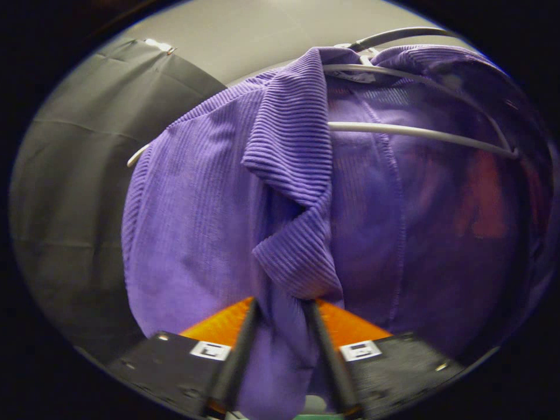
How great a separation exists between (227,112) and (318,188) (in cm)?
9.8

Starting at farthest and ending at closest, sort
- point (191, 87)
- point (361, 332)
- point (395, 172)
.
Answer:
point (191, 87) > point (395, 172) > point (361, 332)

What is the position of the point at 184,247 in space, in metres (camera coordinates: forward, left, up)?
(0.117, 0.067, -0.029)

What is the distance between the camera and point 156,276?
11.1 cm

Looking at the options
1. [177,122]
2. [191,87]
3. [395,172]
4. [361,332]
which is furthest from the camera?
[191,87]

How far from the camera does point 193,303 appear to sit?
4.28 inches

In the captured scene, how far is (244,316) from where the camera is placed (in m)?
0.09

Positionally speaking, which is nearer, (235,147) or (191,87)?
(235,147)

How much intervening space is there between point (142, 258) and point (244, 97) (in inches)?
6.23

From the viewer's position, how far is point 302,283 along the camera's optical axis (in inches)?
3.92

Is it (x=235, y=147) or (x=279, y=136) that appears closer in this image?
(x=279, y=136)

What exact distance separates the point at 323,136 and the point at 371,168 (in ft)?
0.13

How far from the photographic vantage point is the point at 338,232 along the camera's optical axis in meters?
0.11

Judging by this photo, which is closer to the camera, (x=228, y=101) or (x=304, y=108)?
(x=304, y=108)

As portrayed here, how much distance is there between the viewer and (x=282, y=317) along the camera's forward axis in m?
0.10

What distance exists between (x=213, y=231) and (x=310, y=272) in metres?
0.07

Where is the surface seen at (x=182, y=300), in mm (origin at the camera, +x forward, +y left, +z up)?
(109, 73, -75)

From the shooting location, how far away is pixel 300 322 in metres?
0.10

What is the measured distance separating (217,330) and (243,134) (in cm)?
13.6

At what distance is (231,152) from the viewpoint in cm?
11.8

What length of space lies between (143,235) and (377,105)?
0.710 ft

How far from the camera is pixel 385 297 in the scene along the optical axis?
0.10 m

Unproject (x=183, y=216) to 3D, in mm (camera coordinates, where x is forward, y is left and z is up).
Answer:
(119, 68, -5)
